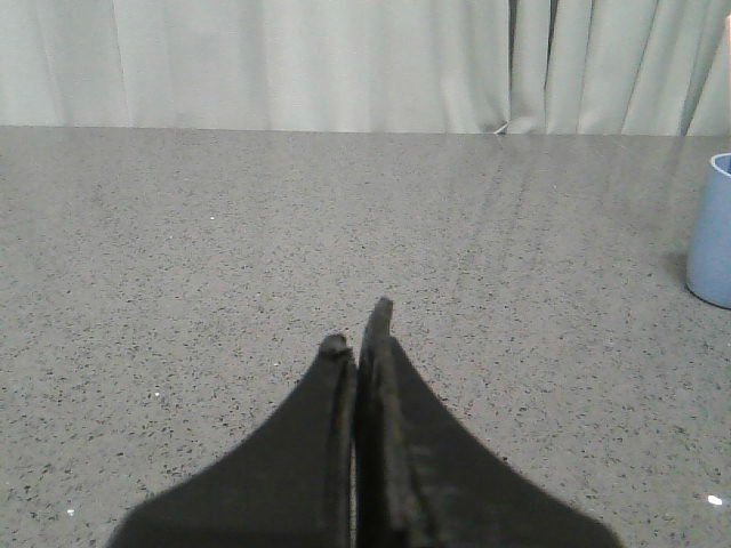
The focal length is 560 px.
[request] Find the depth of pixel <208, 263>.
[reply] 47.1 cm
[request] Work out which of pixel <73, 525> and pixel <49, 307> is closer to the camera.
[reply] Pixel <73, 525>
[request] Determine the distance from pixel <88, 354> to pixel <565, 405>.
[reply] 30.3 cm
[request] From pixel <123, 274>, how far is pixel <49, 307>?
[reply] 6.0 cm
